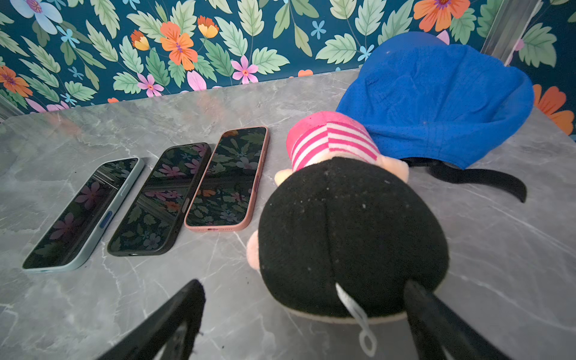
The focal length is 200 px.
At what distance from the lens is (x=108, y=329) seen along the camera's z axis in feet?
0.566

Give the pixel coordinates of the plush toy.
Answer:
(343, 233)

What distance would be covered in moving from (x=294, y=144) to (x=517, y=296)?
0.619 feet

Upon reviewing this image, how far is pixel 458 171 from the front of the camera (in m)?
0.207

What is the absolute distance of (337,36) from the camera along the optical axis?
362mm

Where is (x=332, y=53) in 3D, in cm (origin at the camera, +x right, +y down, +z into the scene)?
(6.2, -21.4, 37.9)

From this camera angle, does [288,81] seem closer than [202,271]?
No

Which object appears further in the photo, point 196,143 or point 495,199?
point 196,143

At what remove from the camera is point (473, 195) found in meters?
0.190

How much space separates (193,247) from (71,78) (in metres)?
0.577

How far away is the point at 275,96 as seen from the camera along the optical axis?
37.4cm

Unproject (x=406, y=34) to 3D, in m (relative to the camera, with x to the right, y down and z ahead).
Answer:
(0.175, -0.219, 0.334)

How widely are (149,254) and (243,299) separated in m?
0.115

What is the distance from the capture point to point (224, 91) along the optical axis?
0.425 metres

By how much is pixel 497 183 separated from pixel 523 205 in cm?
2.4

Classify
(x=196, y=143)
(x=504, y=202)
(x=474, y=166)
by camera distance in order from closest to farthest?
(x=504, y=202) < (x=474, y=166) < (x=196, y=143)

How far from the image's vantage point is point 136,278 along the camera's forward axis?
19.6 cm

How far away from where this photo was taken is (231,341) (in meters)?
0.153
